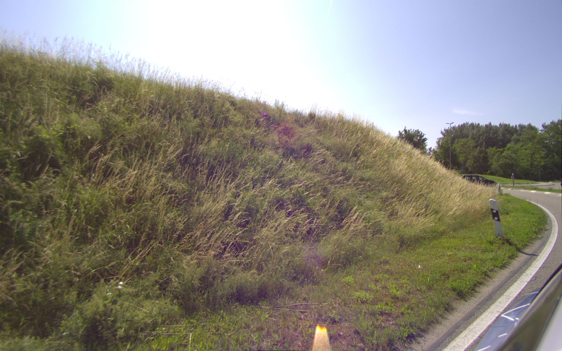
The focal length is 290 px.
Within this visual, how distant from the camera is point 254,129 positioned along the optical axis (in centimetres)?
948

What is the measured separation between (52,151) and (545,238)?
10.9 meters

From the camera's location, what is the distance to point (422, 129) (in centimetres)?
5766

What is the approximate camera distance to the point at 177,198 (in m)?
5.65

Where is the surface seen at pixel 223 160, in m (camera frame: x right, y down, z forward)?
(-1.39, -0.30, 7.50)

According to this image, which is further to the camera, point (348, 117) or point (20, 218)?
point (348, 117)

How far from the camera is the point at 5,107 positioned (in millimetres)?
5562

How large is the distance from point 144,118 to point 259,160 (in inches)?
117

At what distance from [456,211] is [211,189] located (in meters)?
8.76

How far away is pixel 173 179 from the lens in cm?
597

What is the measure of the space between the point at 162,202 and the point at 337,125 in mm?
11906

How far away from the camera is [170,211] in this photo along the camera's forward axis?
16.6ft

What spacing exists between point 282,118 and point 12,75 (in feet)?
25.2

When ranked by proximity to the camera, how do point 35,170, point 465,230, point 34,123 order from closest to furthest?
point 35,170 → point 34,123 → point 465,230

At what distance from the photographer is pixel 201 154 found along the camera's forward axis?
23.3 ft

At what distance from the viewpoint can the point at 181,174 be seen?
6152 mm

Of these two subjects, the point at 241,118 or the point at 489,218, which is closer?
the point at 241,118

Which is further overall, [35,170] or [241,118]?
[241,118]

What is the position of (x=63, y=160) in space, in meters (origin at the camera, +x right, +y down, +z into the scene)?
(-3.87, -0.21, 5.26)

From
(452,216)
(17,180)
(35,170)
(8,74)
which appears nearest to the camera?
(17,180)

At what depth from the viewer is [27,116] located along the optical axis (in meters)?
5.40

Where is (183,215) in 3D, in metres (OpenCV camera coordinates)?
(-1.66, 0.74, 5.16)

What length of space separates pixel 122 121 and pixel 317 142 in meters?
6.22
